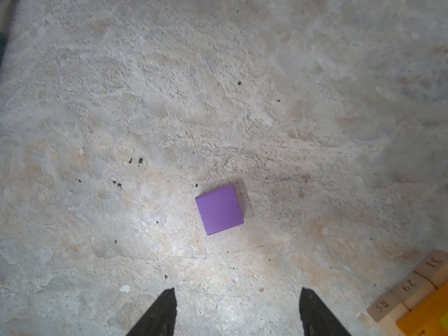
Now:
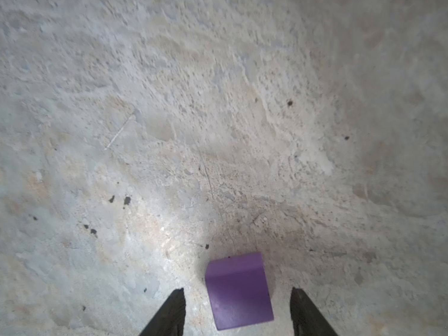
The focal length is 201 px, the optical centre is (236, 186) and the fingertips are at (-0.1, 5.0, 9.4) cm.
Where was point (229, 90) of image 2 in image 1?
[200, 80]
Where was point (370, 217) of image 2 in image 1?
[301, 151]
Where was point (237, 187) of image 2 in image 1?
[212, 142]
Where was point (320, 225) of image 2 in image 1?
[269, 160]
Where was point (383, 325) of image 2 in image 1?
[323, 226]
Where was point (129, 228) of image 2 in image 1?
[143, 179]
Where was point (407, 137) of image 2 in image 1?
[317, 95]
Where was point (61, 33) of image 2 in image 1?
[92, 58]
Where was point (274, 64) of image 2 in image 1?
[226, 61]
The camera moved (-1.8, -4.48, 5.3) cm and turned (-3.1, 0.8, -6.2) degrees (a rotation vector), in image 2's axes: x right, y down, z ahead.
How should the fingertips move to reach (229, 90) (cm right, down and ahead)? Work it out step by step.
In image 1: (200, 80)
Lens distortion: small, but non-square pixels can throw off triangulation
Depth by eye ≈ 10.2 cm
Right of the camera ≈ -0.4 cm
Down from the camera ≈ -4.5 cm
From the fingertips = (right, down, depth) − fingertips = (-0.4, -4.5, 10.2) − (-0.1, 5.0, 9.4) = (-0.3, -9.5, 0.8) cm
Between the fingers? no
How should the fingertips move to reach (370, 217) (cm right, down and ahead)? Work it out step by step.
In image 1: (301, 151)
Lens distortion: small
Without the rotation = (301, 151) rotated by (3.1, -0.8, 6.2) degrees = (303, 147)
Disparity in y = 147 − 217 = -70 px
Pixels from centre = 147 − 186 = -39 px
Depth = (focal length × move down − pixels from centre × move ahead) / disparity = (201 × (-4.48) − (-39) × 5.3) / (-70) = (-900.48 − (-206.7)) / (-70) = -693.78 / (-70) = 9.9 cm
Right of the camera = (x − centre x) × depth / focal length = (370 − 236) × 9.9 / 201 = 6.6 cm
Down from the camera = (y − centre y) × depth / focal length = (217 − 186) × 9.9 / 201 = 1.5 cm
From the fingertips = (right, down, depth) − fingertips = (6.6, 1.5, 9.9) − (-0.1, 5.0, 9.4) = (6.7, -3.5, 0.5) cm
Between the fingers? no
